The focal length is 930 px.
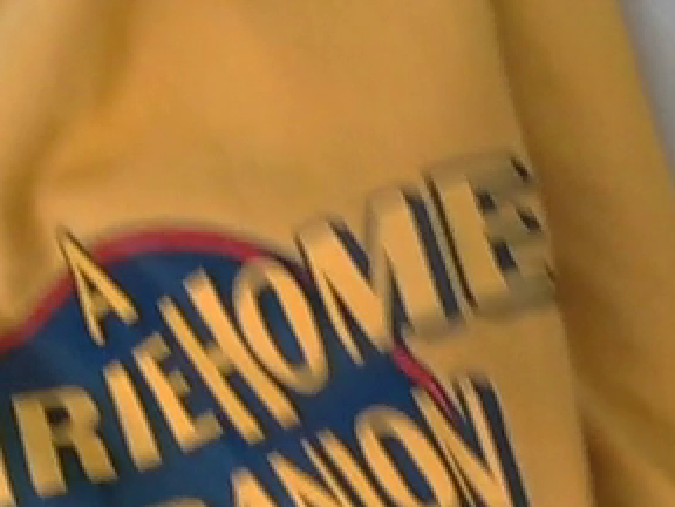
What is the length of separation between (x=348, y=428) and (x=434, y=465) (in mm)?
18

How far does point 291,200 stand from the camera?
6.85 inches

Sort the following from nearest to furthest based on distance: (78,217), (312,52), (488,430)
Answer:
(488,430)
(312,52)
(78,217)

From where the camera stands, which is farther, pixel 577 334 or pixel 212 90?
pixel 212 90

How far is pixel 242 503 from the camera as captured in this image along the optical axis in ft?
0.618

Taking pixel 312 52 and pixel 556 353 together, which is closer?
pixel 556 353

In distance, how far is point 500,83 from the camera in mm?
167

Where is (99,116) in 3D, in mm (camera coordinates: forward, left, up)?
(201, 49, 28)

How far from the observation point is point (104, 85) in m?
0.200

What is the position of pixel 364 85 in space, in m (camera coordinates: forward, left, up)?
(0.173, -0.005, 0.031)

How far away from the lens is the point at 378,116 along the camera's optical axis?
171 millimetres

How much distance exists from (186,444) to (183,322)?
1.09 inches

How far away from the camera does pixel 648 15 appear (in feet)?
0.562

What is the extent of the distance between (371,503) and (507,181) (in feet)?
0.212

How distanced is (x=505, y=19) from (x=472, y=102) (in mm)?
20

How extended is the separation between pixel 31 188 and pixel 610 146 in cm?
12.3

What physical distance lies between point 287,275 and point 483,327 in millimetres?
38

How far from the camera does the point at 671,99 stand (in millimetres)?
169

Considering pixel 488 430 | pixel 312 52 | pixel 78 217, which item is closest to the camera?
pixel 488 430

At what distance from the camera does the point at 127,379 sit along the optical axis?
201 mm

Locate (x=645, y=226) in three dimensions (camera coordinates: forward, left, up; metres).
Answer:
(0.161, -0.055, 0.005)

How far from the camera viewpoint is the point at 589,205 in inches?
6.52

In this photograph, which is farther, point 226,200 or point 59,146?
point 59,146
